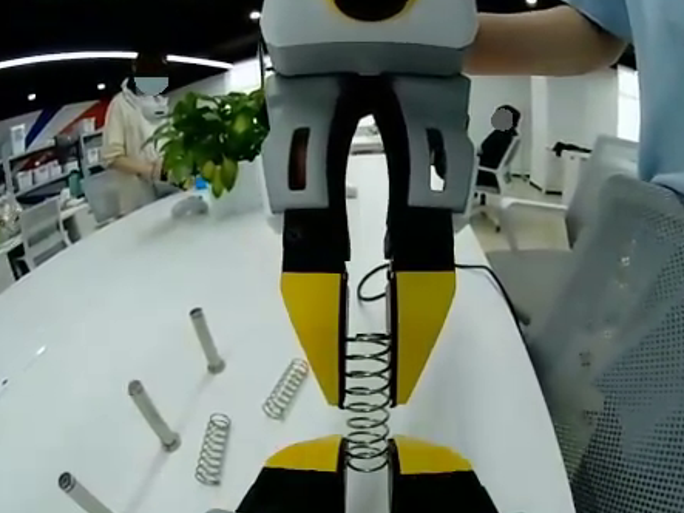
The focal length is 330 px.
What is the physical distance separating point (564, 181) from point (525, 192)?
2.120 ft

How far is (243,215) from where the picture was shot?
75.7cm

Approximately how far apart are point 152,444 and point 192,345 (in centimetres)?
12.3

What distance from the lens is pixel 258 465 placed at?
0.17 meters

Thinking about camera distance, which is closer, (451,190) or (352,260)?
(451,190)

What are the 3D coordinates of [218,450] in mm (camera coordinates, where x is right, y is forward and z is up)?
(-85, 177, -124)

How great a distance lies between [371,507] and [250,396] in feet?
0.41

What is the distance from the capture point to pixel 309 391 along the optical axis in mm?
226

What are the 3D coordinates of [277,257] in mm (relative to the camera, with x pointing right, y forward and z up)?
(-97, 484, 0)

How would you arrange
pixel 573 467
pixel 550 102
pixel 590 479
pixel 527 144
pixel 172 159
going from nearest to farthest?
pixel 590 479 → pixel 573 467 → pixel 172 159 → pixel 550 102 → pixel 527 144

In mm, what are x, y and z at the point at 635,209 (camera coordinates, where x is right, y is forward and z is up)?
(211, 165, 41)

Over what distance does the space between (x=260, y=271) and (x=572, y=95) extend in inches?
181.95

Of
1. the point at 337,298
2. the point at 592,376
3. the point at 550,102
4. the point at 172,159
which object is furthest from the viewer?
the point at 550,102

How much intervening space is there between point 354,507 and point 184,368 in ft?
0.64

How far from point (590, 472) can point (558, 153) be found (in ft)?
13.46

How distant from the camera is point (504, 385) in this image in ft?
0.68

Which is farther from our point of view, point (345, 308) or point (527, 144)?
point (527, 144)

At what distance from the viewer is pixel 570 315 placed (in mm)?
217

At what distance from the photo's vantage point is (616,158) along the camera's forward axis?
30.39 inches

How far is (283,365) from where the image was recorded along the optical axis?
25.7cm

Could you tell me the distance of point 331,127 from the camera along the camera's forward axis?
117mm

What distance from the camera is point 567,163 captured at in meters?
3.01

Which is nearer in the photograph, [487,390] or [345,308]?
[345,308]
